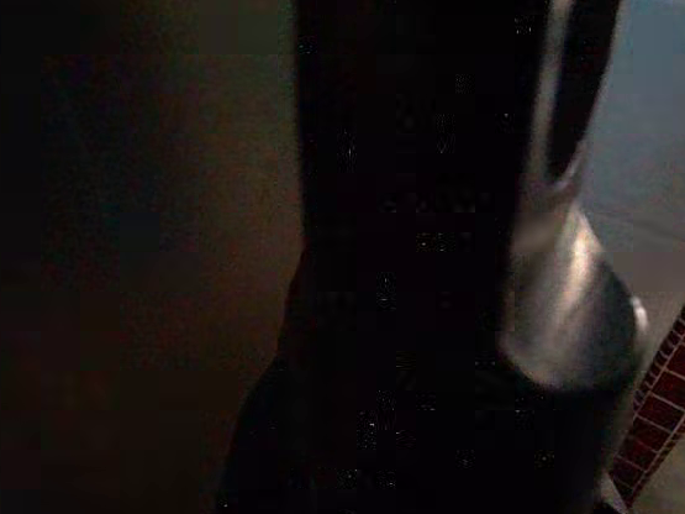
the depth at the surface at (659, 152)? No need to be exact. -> 49 cm
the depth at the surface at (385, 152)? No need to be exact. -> 5 cm
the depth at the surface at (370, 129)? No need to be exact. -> 5 cm
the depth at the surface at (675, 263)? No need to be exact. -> 53 cm
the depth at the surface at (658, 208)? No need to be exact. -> 51 cm
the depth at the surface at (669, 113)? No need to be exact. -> 47 cm
